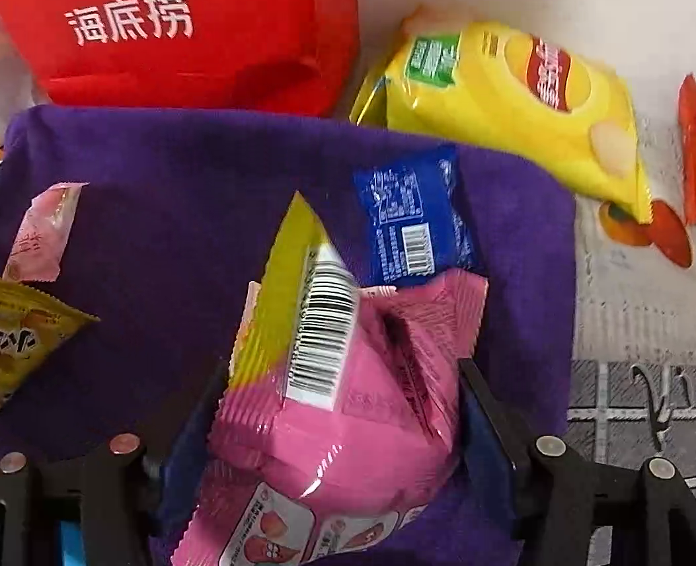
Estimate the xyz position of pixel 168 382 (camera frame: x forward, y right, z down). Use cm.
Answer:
(16.9, -8.1, 4.6)

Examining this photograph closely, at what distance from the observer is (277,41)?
16.9cm

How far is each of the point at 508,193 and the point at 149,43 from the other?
0.680ft

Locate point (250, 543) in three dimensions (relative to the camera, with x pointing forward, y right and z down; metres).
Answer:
(0.086, -0.024, 0.067)

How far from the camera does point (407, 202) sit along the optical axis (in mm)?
179

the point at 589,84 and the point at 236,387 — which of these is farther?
the point at 589,84

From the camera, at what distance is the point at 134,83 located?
0.676ft

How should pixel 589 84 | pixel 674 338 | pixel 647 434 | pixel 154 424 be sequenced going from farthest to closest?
pixel 589 84 → pixel 674 338 → pixel 647 434 → pixel 154 424

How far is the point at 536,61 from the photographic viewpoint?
0.668 ft

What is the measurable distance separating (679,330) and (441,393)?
190 millimetres

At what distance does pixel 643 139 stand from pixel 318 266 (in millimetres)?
302

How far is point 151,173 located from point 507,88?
0.692 feet

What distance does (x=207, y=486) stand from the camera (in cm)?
9.2

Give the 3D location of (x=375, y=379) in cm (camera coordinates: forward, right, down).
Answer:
(9.1, 0.6, 2.2)

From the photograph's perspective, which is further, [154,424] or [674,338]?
[674,338]

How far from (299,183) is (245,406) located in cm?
13.7

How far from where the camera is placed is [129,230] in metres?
0.203

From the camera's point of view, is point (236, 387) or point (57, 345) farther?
point (57, 345)

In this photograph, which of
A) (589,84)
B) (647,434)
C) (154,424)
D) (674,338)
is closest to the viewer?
(154,424)

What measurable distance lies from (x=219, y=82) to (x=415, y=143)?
112mm

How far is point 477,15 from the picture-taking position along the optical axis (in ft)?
0.747

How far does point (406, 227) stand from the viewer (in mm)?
181

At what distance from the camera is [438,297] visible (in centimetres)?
12.6
